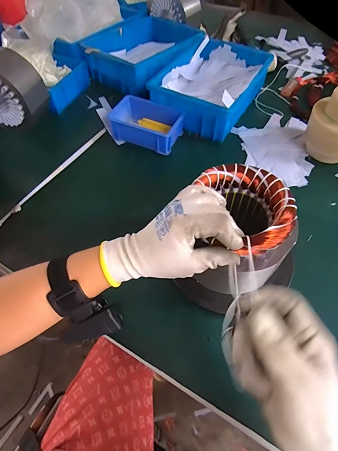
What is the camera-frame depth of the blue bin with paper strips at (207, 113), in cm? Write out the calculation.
Edge pixels: (247, 46), (184, 130)
Actual size across the line of sight ≈ 24.9 cm
Size in pixels = sqrt((247 - 184)^2 + (130 - 46)^2) = 105 px
Focal length ≈ 280 px
Depth = focal length * actual size / size in pixels = 280 * 24.9 / 105 = 66.4 cm
